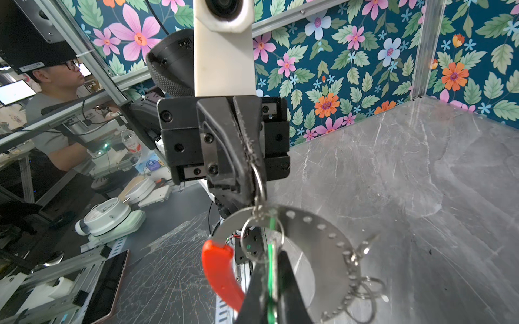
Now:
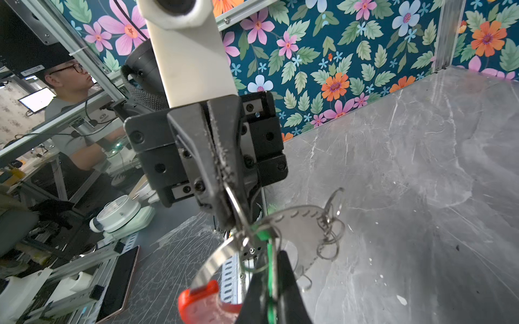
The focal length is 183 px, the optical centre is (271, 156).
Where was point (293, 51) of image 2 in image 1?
[291, 71]
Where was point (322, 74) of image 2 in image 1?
[315, 93]
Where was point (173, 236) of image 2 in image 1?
[165, 241]
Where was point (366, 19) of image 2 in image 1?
[355, 50]
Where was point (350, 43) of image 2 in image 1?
[342, 68]
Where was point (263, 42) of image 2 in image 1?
[265, 61]
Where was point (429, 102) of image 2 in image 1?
[407, 125]
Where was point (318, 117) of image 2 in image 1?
[310, 132]
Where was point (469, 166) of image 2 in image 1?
[440, 182]
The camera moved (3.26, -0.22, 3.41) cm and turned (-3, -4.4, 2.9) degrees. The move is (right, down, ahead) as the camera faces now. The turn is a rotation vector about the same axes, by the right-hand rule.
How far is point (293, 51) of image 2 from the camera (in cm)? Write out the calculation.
Match in image 1: (291, 71)
Lens distortion: small, but non-square pixels can throw off triangulation
Depth by eye: about 57.6 cm
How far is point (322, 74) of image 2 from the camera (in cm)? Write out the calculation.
Match in image 1: (315, 93)
Lens distortion: small, but non-square pixels can throw off triangulation
Depth by eye: about 63.0 cm
